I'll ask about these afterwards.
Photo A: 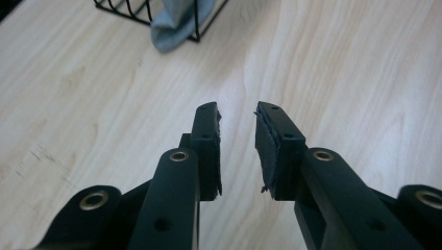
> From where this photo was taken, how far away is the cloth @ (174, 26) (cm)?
22.3
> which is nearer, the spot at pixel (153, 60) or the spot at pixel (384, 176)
spot at pixel (384, 176)
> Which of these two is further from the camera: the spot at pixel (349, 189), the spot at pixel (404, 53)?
spot at pixel (404, 53)
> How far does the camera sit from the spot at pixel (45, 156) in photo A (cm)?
20.9
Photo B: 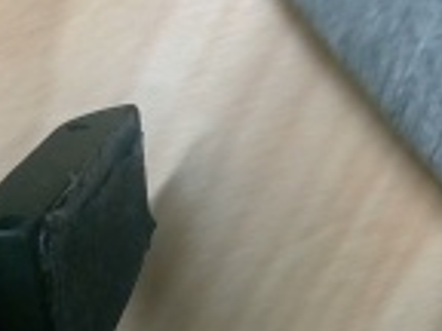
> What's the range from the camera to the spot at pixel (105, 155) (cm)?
8.3
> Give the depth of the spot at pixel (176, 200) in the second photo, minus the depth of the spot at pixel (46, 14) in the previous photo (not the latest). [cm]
-19.0
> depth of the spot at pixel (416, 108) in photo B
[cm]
10.9
